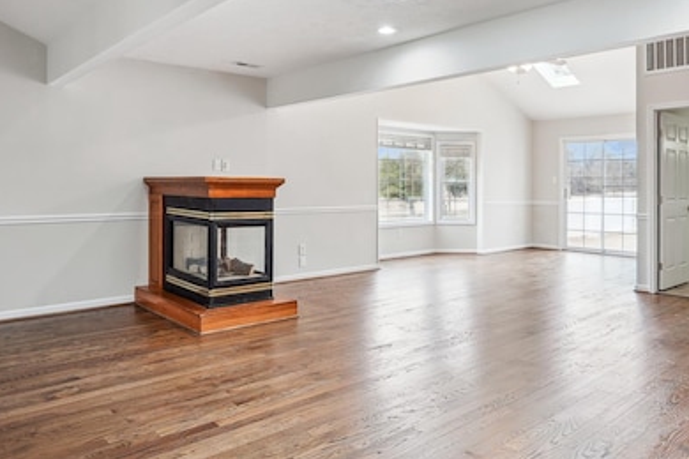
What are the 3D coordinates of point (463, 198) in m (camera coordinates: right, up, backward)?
(2.05, 0.53, -9.24)

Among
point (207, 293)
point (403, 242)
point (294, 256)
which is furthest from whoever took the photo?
point (403, 242)

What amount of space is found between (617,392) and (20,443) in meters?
2.97

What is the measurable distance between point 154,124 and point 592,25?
4.10 metres

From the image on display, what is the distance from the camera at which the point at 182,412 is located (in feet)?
9.43

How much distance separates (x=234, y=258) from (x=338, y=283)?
2063 mm

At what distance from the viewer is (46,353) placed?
12.8 ft

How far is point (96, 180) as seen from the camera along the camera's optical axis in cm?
524

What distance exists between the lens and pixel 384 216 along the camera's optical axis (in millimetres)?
8622

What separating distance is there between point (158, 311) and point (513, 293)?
3.55 meters

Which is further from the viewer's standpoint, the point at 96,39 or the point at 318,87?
the point at 318,87

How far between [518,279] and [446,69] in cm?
329

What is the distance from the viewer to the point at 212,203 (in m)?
4.47

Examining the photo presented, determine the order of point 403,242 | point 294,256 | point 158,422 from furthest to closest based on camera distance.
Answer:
point 403,242
point 294,256
point 158,422

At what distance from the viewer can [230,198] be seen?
4.53 m

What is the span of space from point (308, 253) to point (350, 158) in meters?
1.39

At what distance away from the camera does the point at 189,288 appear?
15.9ft

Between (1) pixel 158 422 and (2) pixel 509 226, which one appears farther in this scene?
(2) pixel 509 226

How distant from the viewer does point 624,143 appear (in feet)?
28.9

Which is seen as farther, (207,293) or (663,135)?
(663,135)

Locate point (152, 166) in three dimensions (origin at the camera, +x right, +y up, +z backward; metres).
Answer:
(-1.89, 0.63, -5.56)

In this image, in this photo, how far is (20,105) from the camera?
4.79 metres

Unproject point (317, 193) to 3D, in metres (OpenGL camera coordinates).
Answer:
(-0.33, 0.46, -6.90)
